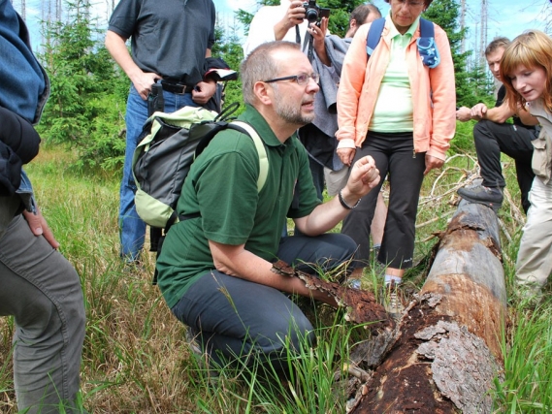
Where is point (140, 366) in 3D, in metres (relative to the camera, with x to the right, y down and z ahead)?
(-0.66, 0.78, 2.56)

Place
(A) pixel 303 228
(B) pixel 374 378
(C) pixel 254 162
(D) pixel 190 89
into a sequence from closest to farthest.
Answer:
(B) pixel 374 378 → (C) pixel 254 162 → (A) pixel 303 228 → (D) pixel 190 89

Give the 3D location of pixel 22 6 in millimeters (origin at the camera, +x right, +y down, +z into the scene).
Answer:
(-20011, -15872, 41359)

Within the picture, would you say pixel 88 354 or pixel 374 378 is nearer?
pixel 374 378

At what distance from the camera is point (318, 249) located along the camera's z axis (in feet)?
10.1

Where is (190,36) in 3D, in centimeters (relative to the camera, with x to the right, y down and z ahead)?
(-61, -121, 375)

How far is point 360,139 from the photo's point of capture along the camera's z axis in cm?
379

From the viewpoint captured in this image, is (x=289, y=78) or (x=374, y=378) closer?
(x=374, y=378)

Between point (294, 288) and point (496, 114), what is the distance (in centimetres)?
339

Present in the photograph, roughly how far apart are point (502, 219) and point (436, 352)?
168 inches

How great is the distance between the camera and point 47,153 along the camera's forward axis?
11395 mm

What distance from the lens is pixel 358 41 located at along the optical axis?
3809 mm

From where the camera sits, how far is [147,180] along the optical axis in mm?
2876

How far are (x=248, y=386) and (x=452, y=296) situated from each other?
108cm

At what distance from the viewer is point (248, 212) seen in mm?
2539

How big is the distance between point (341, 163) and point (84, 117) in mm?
7108

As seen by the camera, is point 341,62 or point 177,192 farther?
point 341,62

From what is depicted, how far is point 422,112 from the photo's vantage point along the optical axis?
3.65 metres

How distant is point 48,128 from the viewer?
10020 millimetres

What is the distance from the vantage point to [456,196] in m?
6.10

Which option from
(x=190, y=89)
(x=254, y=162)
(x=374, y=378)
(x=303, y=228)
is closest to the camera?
(x=374, y=378)

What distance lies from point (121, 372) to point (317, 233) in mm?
1350

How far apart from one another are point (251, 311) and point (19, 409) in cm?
104
